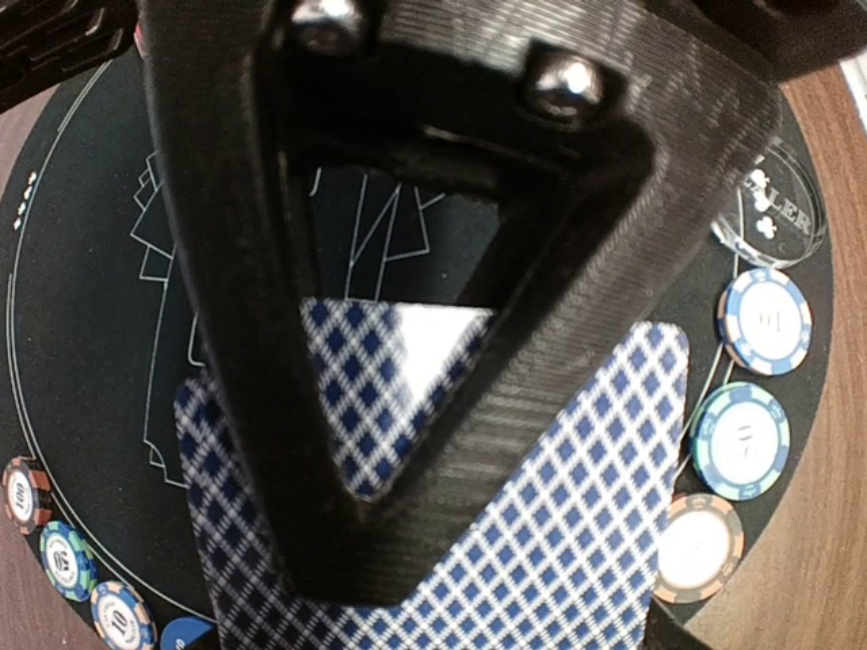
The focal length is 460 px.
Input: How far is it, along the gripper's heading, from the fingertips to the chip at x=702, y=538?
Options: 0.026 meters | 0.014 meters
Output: 0.026 meters
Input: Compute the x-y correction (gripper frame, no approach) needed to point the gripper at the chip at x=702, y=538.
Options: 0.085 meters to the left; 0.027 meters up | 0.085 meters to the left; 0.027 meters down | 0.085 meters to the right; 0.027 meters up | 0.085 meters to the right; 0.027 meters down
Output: 0.085 meters to the right; 0.027 meters down
